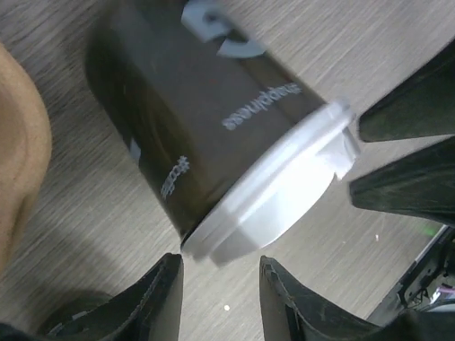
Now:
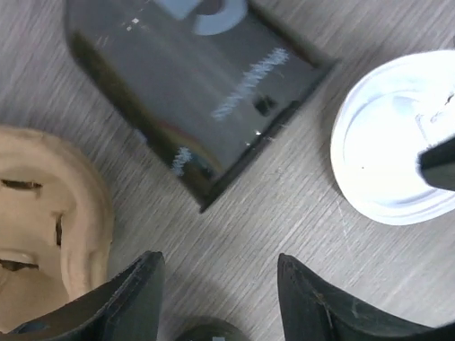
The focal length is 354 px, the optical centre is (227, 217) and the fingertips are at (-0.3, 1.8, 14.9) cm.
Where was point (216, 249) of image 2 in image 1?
[115, 218]
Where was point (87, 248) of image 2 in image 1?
[24, 191]
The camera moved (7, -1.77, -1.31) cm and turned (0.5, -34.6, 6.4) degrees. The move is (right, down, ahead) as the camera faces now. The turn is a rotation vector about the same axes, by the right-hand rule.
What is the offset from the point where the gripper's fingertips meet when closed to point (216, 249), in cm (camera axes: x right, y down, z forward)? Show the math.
Match in image 1: (115, 218)
Lens distortion: small
With the camera's turn undone = (115, 218) rotated by (-0.5, 34.6, -6.4) degrees = (336, 221)
Shift in x = 336 - 216 = 120 px
Pixels from centre = 336 - 227 = 109 px
Depth = (focal length · move right - pixels from centre · move ahead) / shift = (354 · 7 - 109 · (-1.31)) / 120 = (2478 - (-142.79)) / 120 = 2620.79 / 120 = 21.8 cm
Right of the camera = (x - centre x) · depth / focal length = (216 - 227) · 21.8 / 354 = -0.7 cm
Down from the camera = (y - centre y) · depth / focal length = (249 - 217) · 21.8 / 354 = 2.0 cm
Offset = (right, down, depth) - fingertips = (-0.7, 2.0, 21.8) - (-0.3, 1.8, 14.9) = (-0.4, 0.2, 6.9) cm
Between the fingers? no
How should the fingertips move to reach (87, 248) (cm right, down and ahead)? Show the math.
Match in image 1: (24, 191)
Lens distortion: small
With the camera's turn undone = (24, 191) rotated by (-0.5, 34.6, -6.4) degrees = (255, 206)
Shift in x = 255 - 87 = 168 px
Pixels from centre = 255 - 227 = 28 px
Depth = (focal length · move right - pixels from centre · move ahead) / shift = (354 · 7 - 28 · (-1.31)) / 168 = (2478 - (-36.68)) / 168 = 2514.68 / 168 = 15.0 cm
Right of the camera = (x - centre x) · depth / focal length = (87 - 227) · 15.0 / 354 = -5.9 cm
Down from the camera = (y - centre y) · depth / focal length = (248 - 217) · 15.0 / 354 = 1.3 cm
Offset = (right, down, depth) - fingertips = (-5.9, 1.3, 15.0) - (-0.3, 1.8, 14.9) = (-5.6, -0.5, 0.1) cm
Between the fingers? no
